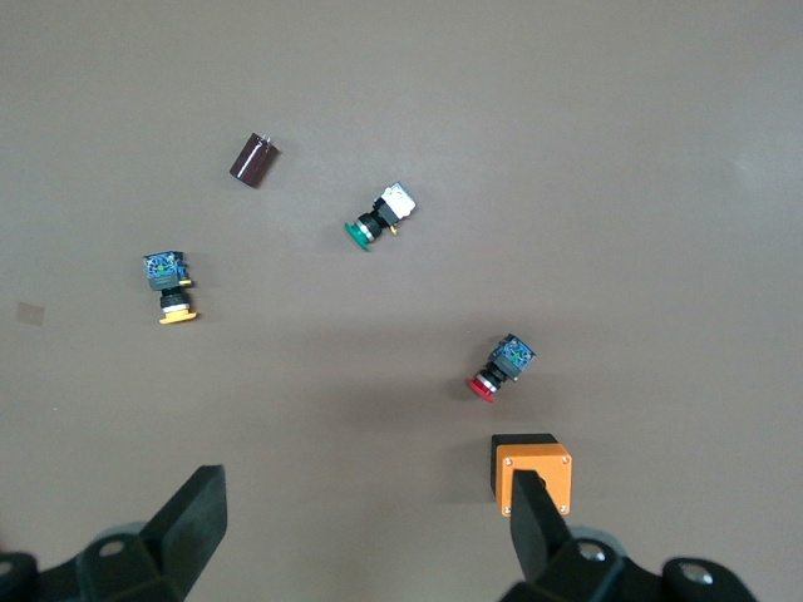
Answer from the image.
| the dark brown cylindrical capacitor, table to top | 2.6 centimetres |
